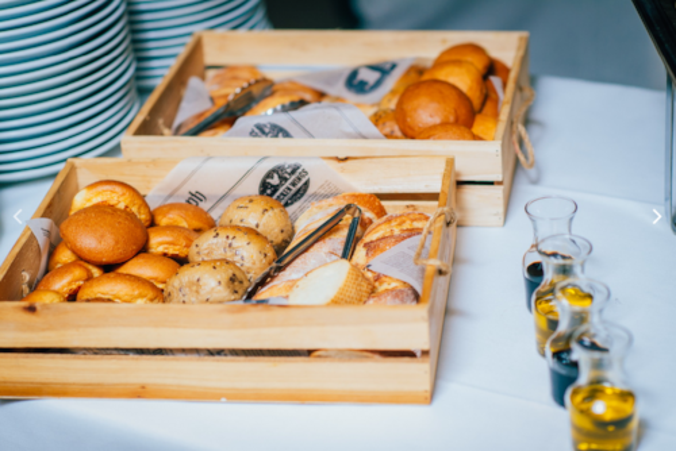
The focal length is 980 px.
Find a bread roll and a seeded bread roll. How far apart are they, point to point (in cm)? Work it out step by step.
Bread roll: pixel (103, 234), depth ≈ 95.3 cm
Seeded bread roll: pixel (234, 249), depth ≈ 94.9 cm
Offset across the image ≈ 12.9 cm
Depth offset = 95.3 − 94.9 = 0.4 cm
Distance = √(offset across the image² + depth offset²) = √(12.9² + 0.4²) = 12.9 cm
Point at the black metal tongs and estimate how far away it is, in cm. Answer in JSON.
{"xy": [303, 249], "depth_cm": 94.9}
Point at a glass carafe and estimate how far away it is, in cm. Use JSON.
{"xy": [569, 319], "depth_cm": 77.4}
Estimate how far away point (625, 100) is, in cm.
130.1
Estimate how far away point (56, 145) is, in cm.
120.1
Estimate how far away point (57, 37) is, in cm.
113.0
